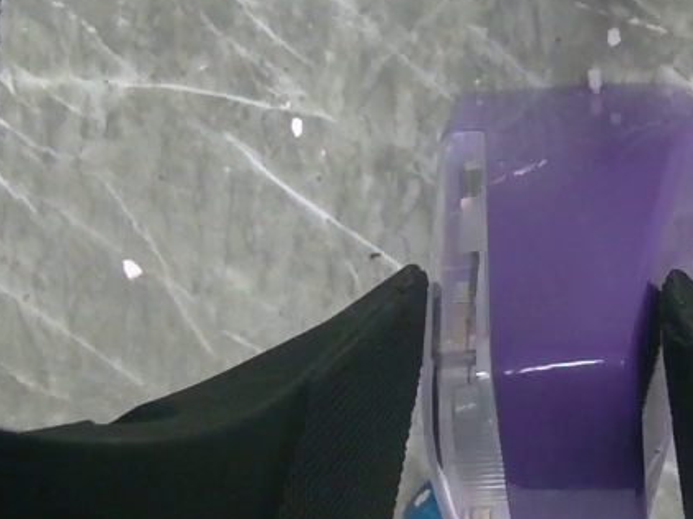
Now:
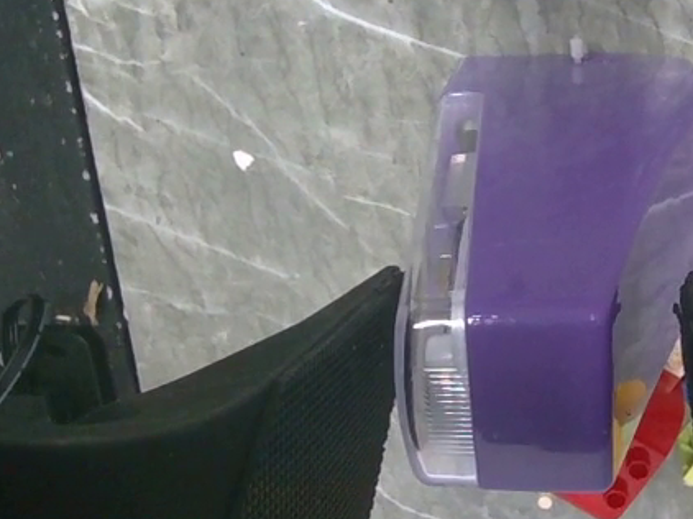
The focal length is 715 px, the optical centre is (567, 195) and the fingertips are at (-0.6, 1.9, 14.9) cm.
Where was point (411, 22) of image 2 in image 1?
[332, 201]
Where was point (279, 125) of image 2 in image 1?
[177, 250]
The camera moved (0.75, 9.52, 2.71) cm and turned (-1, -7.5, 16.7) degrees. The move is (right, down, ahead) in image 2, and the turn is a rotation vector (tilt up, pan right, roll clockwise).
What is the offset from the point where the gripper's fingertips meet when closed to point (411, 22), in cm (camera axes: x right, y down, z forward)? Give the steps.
In image 1: (332, 201)
Lens distortion: small
Corrected for the turn = (332, 201) rotated by (1, 7.5, -16.7) degrees = (440, 240)
Disparity in y = 240 - 22 = 218 px
Pixels from centre = 240 - 195 = 45 px
Depth = (focal length * move down - pixels from centre * move ahead) / disparity = (715 * 9.52 - 45 * 2.71) / 218 = (6806.8 - 121.95) / 218 = 6684.85 / 218 = 30.7 cm
Right of the camera = (x - centre x) * depth / focal length = (411 - 567) * 30.7 / 715 = -6.7 cm
Down from the camera = (y - centre y) * depth / focal length = (22 - 195) * 30.7 / 715 = -7.4 cm
From the fingertips = (right, down, depth) - fingertips = (-6.7, -7.4, 30.7) - (-0.6, 1.9, 14.9) = (-6.1, -9.3, 15.8) cm
If I closed now, would that point be between the fingertips? no
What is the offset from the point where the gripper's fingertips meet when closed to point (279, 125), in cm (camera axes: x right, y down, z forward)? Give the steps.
In image 1: (177, 250)
Lens distortion: small
Corrected for the turn = (177, 250) rotated by (1, 7.5, -16.7) degrees = (318, 325)
Disparity in y = 325 - 125 = 200 px
Pixels from centre = 325 - 195 = 130 px
Depth = (focal length * move down - pixels from centre * move ahead) / disparity = (715 * 9.52 - 130 * 2.71) / 200 = (6806.8 - 352.3) / 200 = 6454.5 / 200 = 32.3 cm
Right of the camera = (x - centre x) * depth / focal length = (279 - 567) * 32.3 / 715 = -13.0 cm
Down from the camera = (y - centre y) * depth / focal length = (125 - 195) * 32.3 / 715 = -3.2 cm
From the fingertips = (right, down, depth) - fingertips = (-13.0, -3.2, 32.3) - (-0.6, 1.9, 14.9) = (-12.4, -5.1, 17.4) cm
If I closed now, would that point be between the fingertips? no
